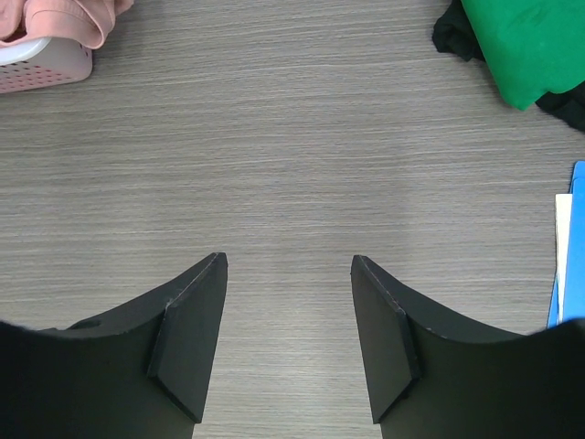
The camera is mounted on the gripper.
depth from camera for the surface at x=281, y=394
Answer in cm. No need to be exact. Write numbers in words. thirty-three centimetres
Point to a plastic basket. x=41, y=64
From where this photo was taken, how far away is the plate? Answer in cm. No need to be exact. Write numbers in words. not in frame
